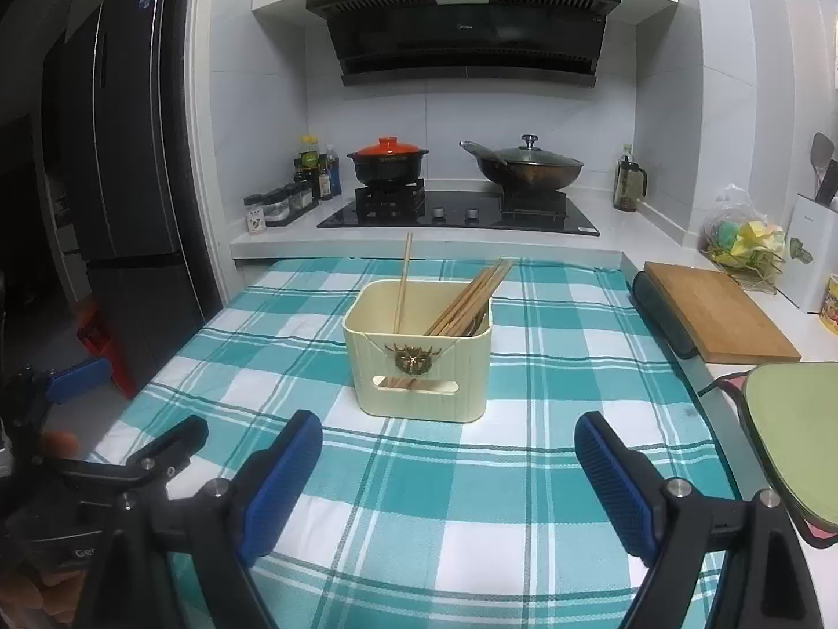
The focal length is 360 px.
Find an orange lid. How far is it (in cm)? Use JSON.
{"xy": [389, 145], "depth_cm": 96.6}
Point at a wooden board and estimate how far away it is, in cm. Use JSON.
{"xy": [728, 326], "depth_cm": 42.6}
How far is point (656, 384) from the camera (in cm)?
45.1
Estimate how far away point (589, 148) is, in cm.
114.4
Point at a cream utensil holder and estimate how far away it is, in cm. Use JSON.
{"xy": [454, 389], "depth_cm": 39.6}
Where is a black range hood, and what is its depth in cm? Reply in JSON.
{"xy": [441, 22], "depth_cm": 83.2}
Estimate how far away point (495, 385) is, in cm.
46.8
